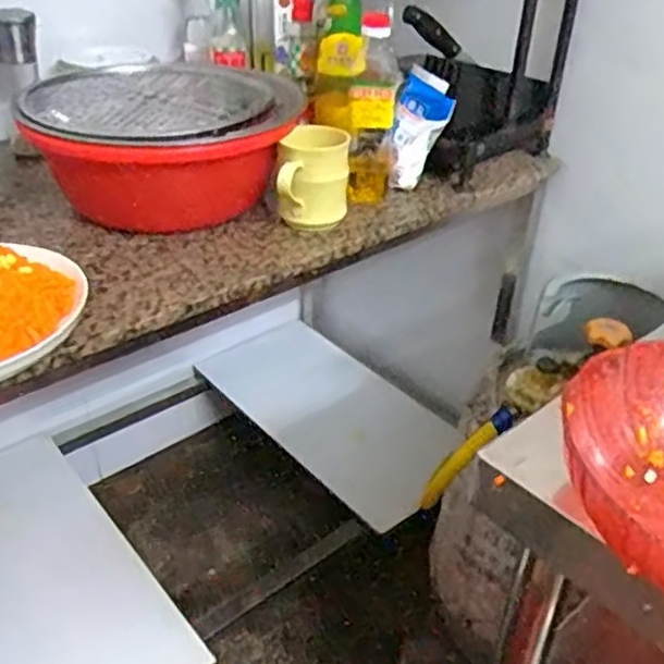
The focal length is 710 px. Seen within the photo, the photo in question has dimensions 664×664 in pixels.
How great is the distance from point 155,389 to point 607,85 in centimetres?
104.8

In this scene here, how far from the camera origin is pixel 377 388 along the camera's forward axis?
1488 millimetres

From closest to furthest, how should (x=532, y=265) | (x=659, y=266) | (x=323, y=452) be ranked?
(x=659, y=266), (x=532, y=265), (x=323, y=452)

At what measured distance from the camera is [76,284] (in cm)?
65.9

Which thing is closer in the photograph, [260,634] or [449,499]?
[449,499]

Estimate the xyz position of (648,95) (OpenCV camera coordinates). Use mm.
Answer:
(466, -349, 1044)

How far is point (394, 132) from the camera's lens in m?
0.954

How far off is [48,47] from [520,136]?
0.894 meters

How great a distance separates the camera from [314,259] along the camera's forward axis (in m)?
0.801

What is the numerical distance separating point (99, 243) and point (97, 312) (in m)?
0.153

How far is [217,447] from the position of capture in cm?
166.8

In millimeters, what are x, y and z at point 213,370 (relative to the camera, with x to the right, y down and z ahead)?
(-258, 84, 1548)

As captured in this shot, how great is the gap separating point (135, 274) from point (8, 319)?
17.6cm

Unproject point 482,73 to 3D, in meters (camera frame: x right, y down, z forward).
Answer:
(0.196, -0.337, 0.924)

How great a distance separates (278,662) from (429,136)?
2.967 ft

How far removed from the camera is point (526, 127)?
1032 millimetres

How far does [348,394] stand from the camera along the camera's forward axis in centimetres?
149.9

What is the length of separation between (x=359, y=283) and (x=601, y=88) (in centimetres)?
66.4

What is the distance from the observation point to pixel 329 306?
5.403ft

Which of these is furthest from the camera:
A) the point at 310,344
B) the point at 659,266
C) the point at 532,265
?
the point at 310,344

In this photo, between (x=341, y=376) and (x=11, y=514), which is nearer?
(x=11, y=514)

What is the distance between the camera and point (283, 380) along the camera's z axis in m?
1.537
